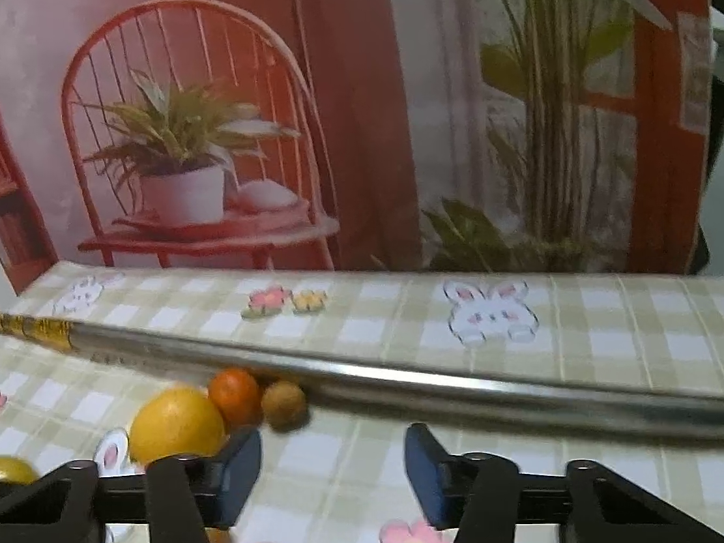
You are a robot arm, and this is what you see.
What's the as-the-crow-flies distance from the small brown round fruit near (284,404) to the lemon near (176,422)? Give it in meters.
Measured point to point, the small brown round fruit near (284,404) and the lemon near (176,422) are 0.073 metres apart.

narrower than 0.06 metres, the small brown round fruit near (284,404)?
Yes.

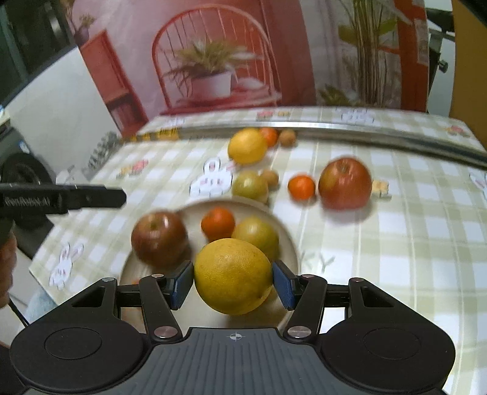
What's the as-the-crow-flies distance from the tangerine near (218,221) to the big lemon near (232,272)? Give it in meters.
Measured point to point, the tangerine near (218,221) and the big lemon near (232,272) are 0.134 metres apart.

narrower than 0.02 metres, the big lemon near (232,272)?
No.

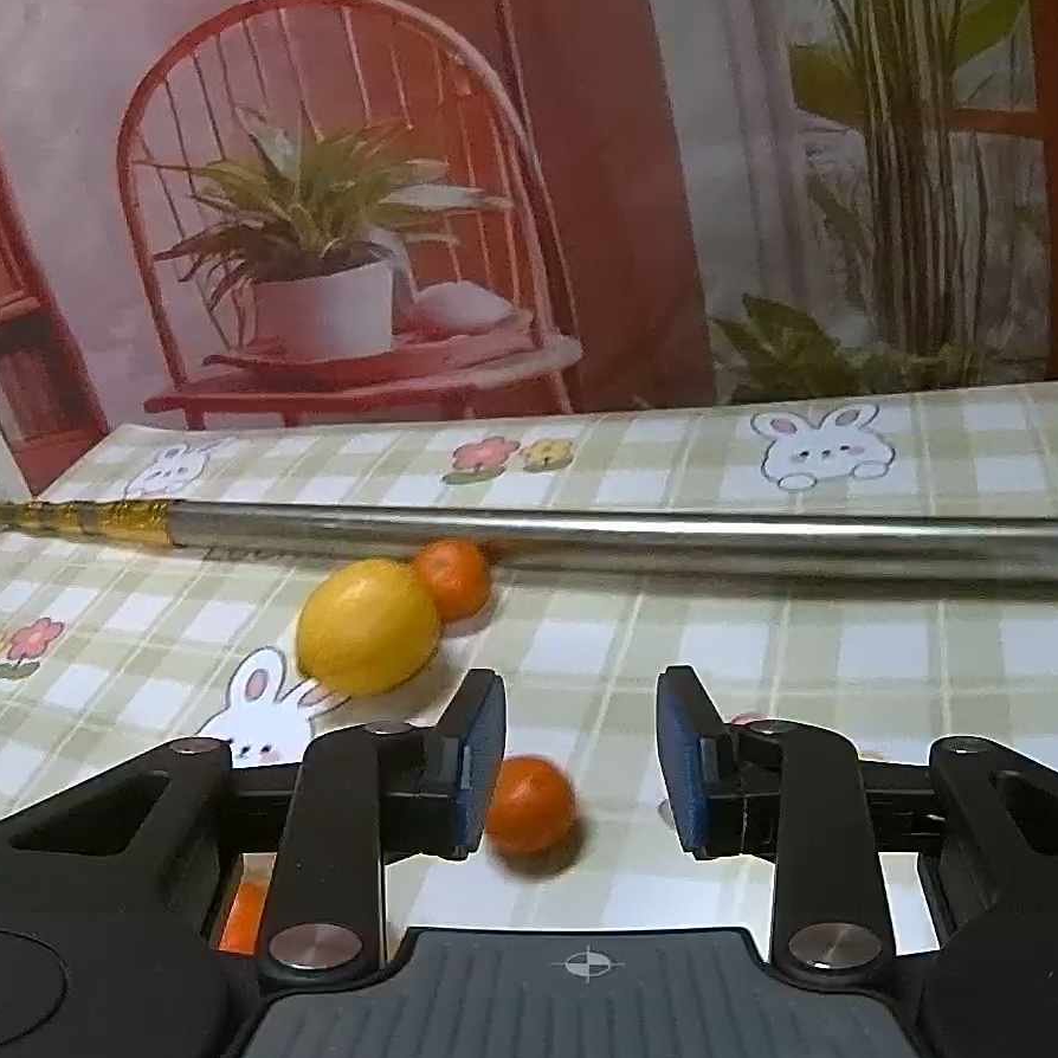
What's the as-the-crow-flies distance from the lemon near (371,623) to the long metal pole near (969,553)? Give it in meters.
Measured point to point, the lemon near (371,623) and the long metal pole near (969,553) are 0.248 metres apart.

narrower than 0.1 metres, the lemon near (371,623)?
Yes.

